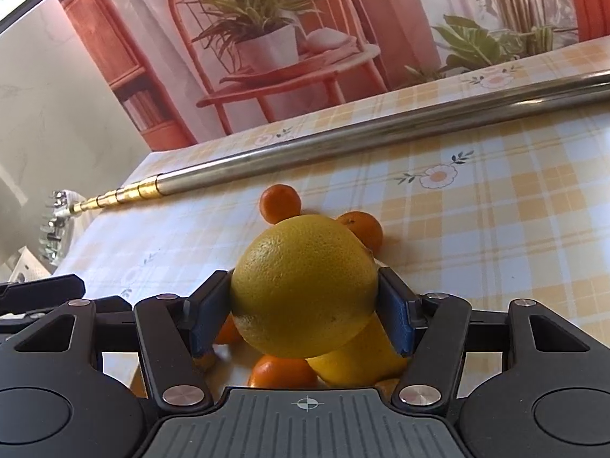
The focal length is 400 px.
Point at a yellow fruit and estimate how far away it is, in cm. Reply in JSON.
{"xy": [304, 284], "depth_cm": 11.8}
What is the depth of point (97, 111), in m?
1.230
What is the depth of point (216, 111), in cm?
97.1
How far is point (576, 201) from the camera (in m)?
0.224
